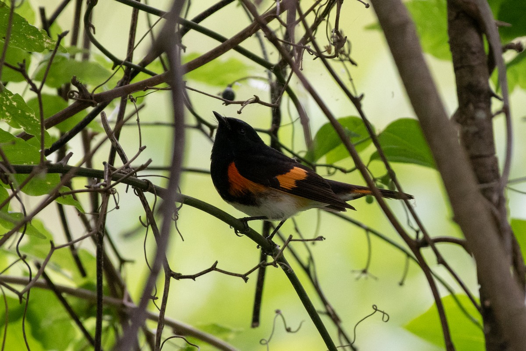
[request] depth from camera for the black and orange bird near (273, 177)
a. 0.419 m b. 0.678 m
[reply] a
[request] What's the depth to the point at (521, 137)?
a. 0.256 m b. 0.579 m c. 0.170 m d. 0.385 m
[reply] b
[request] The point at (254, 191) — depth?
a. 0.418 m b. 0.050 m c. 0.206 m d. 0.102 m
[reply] a
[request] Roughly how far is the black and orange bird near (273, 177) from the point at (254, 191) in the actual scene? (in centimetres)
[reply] 1.3 cm
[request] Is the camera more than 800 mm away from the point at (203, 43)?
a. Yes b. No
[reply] b
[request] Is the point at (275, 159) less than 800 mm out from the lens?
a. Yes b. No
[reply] a
